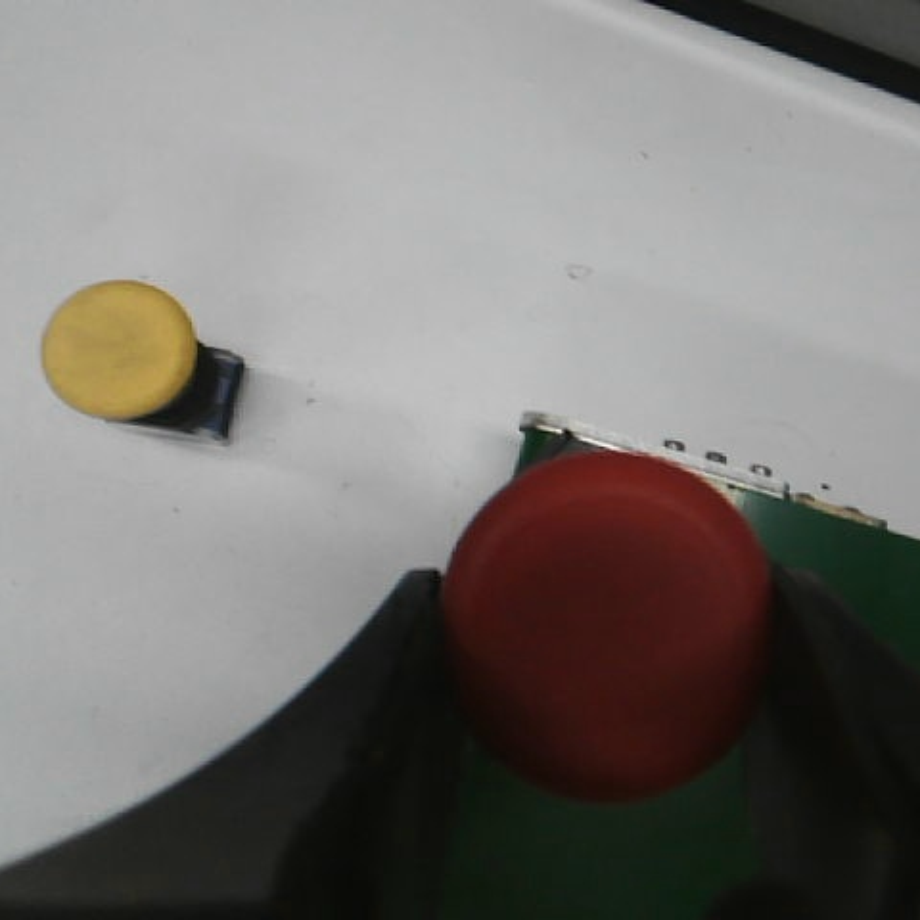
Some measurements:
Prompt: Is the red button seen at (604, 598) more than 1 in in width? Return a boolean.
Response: true

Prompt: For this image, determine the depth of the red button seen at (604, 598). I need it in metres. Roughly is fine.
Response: From the viewpoint of this photo, the red button seen at (604, 598) is 0.11 m away.

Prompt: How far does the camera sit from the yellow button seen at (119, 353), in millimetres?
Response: From the viewpoint of this photo, the yellow button seen at (119, 353) is 253 mm away.

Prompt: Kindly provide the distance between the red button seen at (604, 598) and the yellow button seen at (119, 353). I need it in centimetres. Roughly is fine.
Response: The straight-line distance between the red button seen at (604, 598) and the yellow button seen at (119, 353) is 20 cm.

